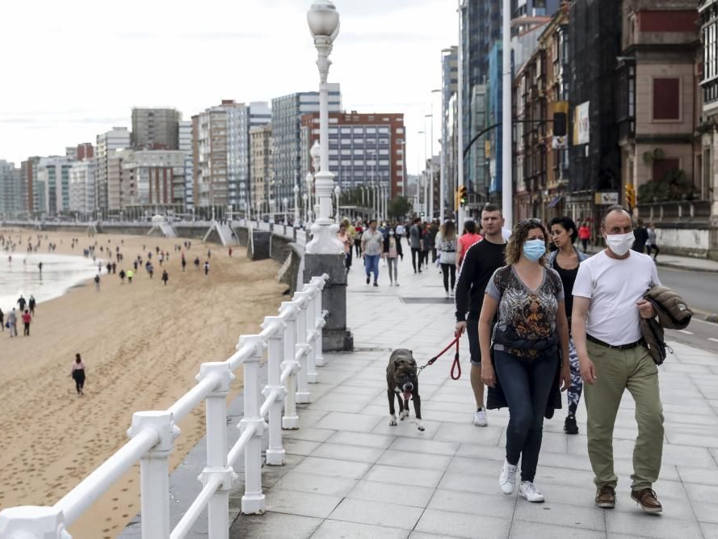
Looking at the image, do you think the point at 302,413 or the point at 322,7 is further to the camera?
the point at 322,7

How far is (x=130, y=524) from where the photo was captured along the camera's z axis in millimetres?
4890

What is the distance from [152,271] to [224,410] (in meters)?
73.0

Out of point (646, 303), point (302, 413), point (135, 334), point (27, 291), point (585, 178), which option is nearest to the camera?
point (646, 303)

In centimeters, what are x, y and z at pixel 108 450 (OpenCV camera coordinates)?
(-429, 310, 1486)

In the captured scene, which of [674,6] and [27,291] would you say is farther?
[27,291]

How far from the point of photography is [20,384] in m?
24.5

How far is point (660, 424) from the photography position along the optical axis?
17.0ft

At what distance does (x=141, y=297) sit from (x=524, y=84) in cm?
3693

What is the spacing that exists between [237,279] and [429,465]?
174 feet

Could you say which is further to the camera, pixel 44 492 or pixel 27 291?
pixel 27 291

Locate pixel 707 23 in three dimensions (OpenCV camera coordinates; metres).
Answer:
(14.00, -9.85, 34.79)

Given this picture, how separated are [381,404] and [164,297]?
4228cm

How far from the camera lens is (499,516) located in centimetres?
513

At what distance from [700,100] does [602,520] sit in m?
42.6

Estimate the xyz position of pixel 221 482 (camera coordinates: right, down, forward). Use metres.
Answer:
(-0.66, 1.03, 4.19)

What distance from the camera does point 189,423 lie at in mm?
14452

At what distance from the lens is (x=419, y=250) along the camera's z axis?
94.3ft

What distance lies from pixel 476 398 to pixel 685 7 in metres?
42.5

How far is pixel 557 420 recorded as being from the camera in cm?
771

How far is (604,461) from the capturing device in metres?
5.32

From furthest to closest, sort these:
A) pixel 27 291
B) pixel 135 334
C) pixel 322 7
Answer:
pixel 27 291
pixel 135 334
pixel 322 7

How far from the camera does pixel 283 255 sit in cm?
6090
